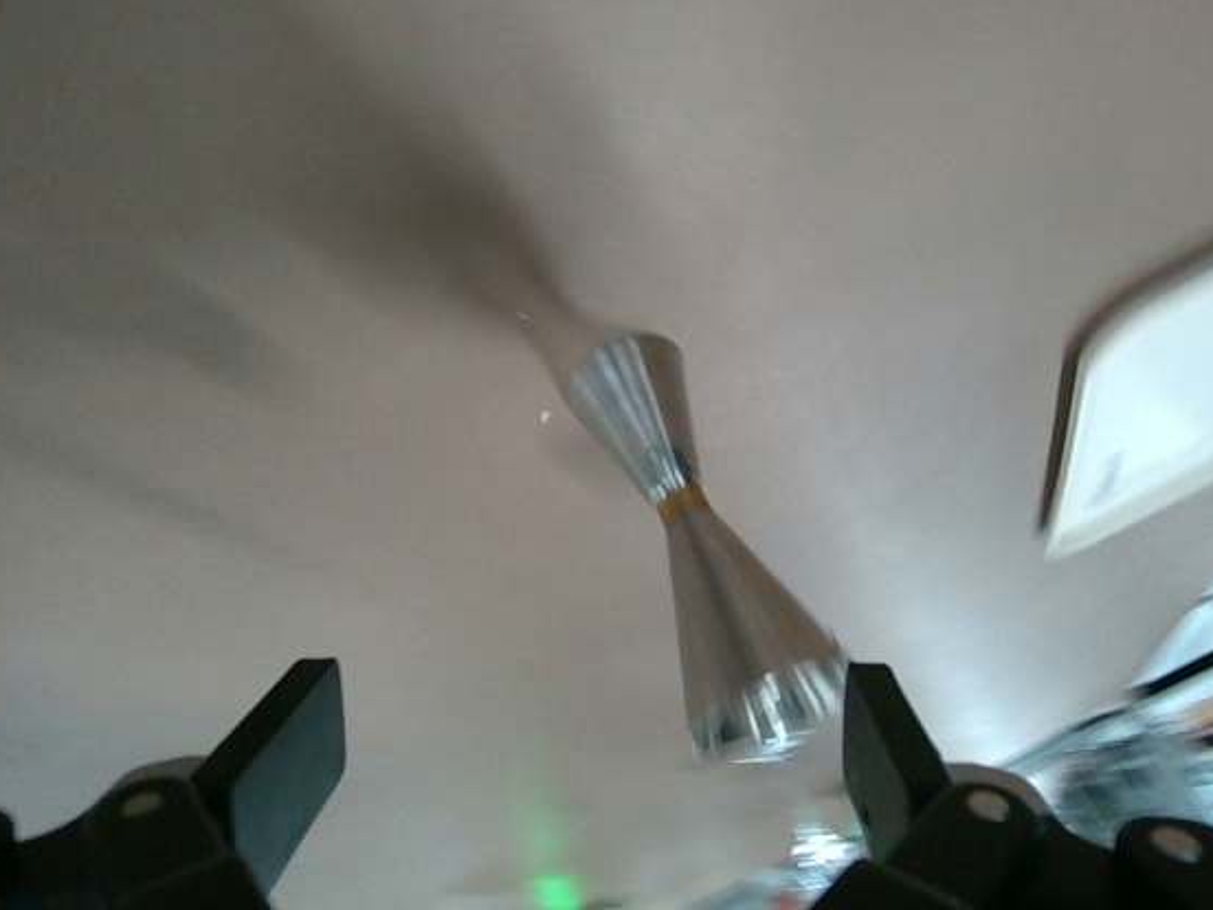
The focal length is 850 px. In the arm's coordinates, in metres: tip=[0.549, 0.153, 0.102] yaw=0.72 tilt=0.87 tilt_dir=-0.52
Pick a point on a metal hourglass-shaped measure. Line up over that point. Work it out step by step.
Metal hourglass-shaped measure: at (684, 526)
Spot straight below the gripper: (456, 324)
Error right in the picture ≈ 0.041 m
Error up in the picture ≈ -0.036 m
Picture right, in the arm's axes = (cos(yaw), sin(yaw)) = (cos(0.72), sin(0.72)) = (0.752, 0.659)
Picture up, in the arm's axes = (-sin(yaw), cos(yaw)) = (-0.659, 0.752)
Move = error right × picture right + error up × picture up = 0.041 × (0.752, 0.659) + (-0.036) × (-0.659, 0.752) = (0.055, 0.000) m
New position = tip + move = (0.549, 0.153) + (0.055, 0.000) = (0.604, 0.153) m
Distance to move = √(0.055² + 0.000²) = 0.055 m
Lined up before the move (within 0.02 m)? 0.055 ≥ 0.02, so no
